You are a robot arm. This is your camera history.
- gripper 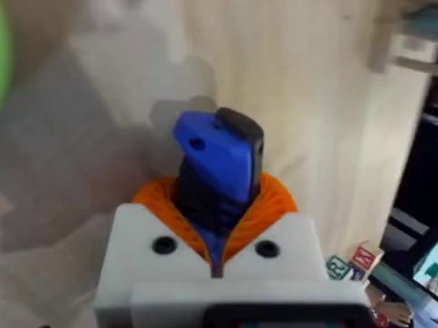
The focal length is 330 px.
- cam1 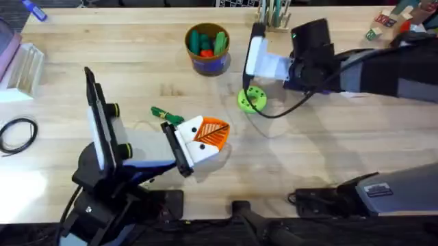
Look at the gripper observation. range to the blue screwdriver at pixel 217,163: 6.2 inches
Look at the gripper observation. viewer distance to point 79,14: 4.8 inches
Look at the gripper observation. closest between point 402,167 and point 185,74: point 185,74
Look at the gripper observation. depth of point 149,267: 4.5 inches
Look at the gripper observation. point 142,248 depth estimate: 4.8 inches
